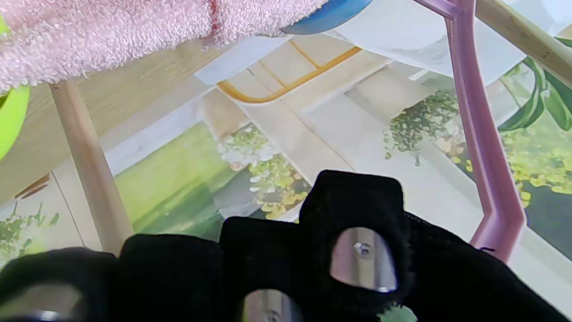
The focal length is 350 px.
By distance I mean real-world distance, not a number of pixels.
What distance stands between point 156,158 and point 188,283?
38.0cm

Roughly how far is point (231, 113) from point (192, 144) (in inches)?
2.56

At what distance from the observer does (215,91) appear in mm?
467

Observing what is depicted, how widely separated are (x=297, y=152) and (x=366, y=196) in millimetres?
308

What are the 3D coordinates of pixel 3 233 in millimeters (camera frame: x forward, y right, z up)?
(377, -349, -89)

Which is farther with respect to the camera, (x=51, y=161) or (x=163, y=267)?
(x=51, y=161)

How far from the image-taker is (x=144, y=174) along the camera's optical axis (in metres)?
0.414

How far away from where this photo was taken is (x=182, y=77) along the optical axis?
42.0cm

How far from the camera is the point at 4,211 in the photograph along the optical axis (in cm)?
38.5

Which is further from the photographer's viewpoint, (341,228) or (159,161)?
(159,161)

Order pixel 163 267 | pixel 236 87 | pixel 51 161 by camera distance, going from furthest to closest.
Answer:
pixel 236 87 → pixel 51 161 → pixel 163 267

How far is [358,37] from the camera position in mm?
488

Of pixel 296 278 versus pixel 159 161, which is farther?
pixel 159 161

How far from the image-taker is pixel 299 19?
9.66 inches

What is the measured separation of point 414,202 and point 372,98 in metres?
0.137

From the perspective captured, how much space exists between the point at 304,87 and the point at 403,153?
0.147 m

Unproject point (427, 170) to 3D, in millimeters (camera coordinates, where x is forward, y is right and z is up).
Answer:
(379, 144, -11)

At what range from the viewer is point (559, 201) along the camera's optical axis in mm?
354

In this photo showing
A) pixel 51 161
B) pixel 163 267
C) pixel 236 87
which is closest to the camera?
pixel 163 267

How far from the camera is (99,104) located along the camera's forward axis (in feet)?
1.190

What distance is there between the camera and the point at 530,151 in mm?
385

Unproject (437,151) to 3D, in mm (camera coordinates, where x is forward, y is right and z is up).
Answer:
(390, 157, 9)

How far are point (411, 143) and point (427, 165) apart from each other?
30mm
